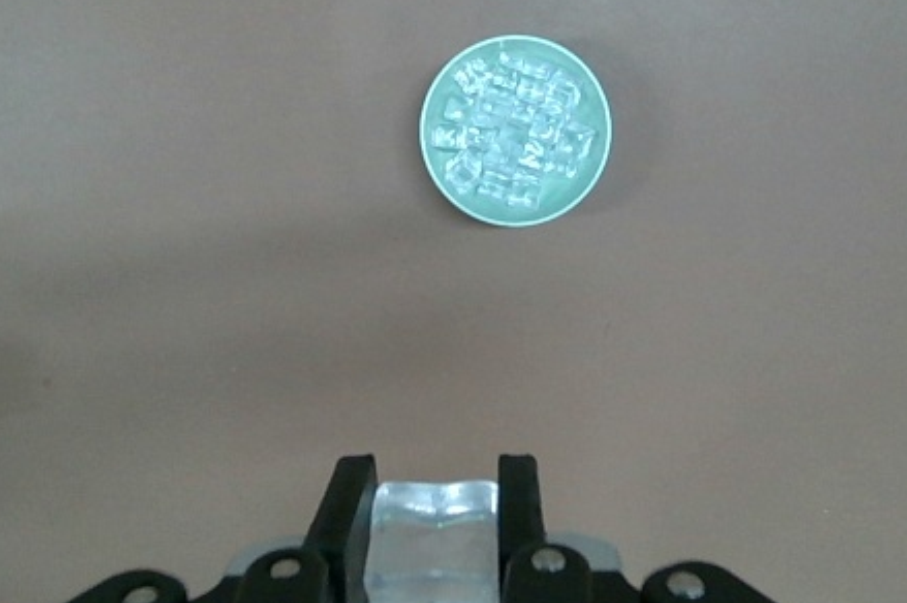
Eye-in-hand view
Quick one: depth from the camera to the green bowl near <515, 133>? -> 0.584 m
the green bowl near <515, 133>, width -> 0.138 m
